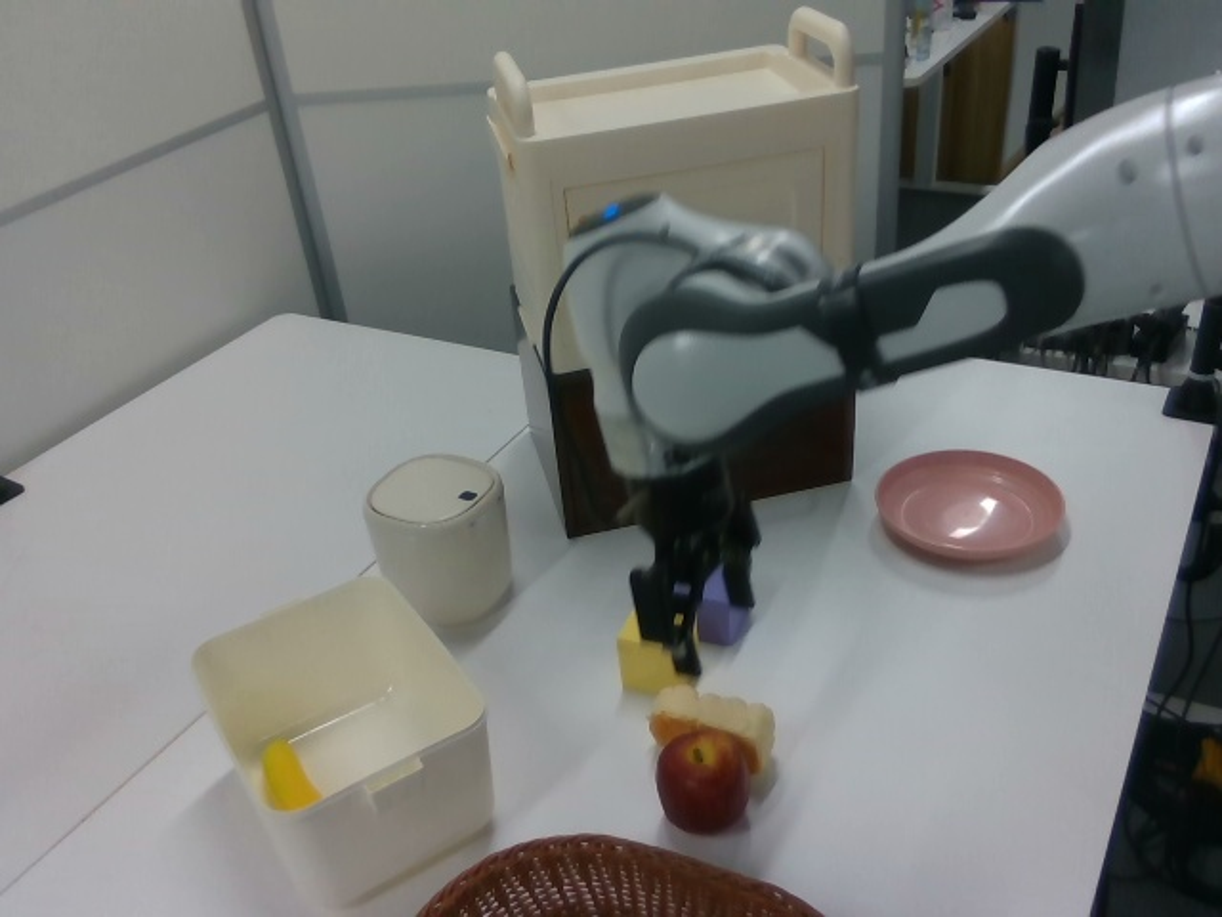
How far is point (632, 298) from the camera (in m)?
0.754
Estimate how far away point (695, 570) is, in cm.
85.8
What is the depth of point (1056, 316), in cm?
59.2
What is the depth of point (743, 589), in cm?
93.7
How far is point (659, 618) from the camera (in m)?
0.834
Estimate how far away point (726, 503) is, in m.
0.845
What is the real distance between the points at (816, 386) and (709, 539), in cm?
26.1
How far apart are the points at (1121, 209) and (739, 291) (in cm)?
20.7
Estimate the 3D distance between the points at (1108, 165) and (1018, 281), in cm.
7.3
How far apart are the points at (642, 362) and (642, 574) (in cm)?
21.7
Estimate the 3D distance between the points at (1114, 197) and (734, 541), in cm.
40.5
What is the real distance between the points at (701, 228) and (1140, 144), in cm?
26.8
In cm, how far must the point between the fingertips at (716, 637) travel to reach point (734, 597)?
4.4
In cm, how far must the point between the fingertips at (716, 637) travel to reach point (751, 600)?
4.5
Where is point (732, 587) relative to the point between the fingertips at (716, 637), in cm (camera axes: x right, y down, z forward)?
1.5, -3.6, 2.5
